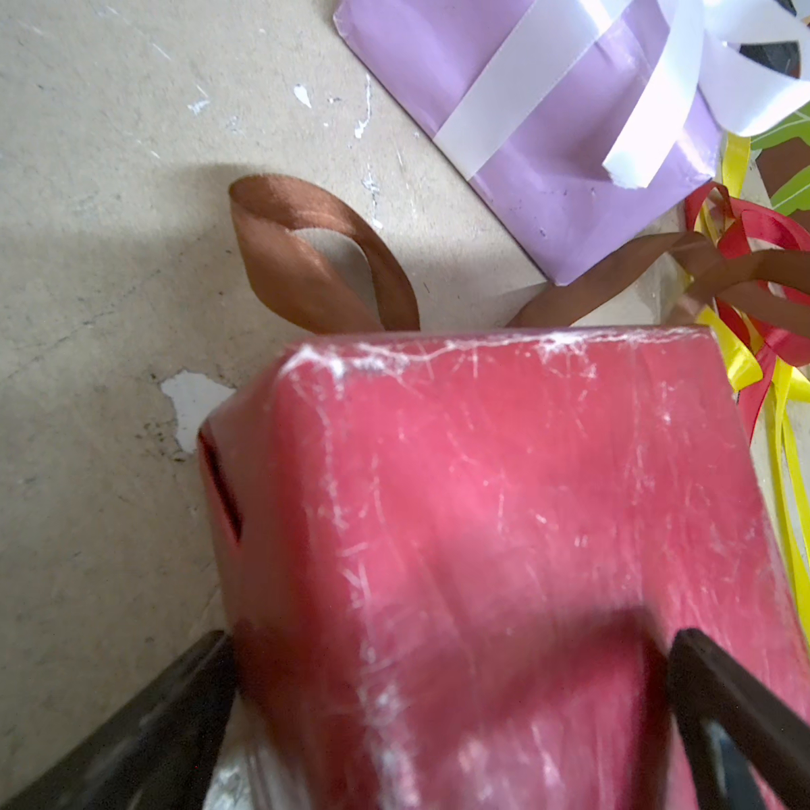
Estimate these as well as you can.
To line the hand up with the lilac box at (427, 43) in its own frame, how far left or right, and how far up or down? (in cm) To line the gripper up with the lilac box at (427, 43) in its own frame, it should move 1.1 cm left and 12.2 cm up.
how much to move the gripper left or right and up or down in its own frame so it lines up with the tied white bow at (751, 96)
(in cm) The gripper should go 9.9 cm right and 10.5 cm up.
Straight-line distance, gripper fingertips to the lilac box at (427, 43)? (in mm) Distance is 184 mm.
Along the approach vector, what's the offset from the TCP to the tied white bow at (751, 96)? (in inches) Something like 4.6 in.
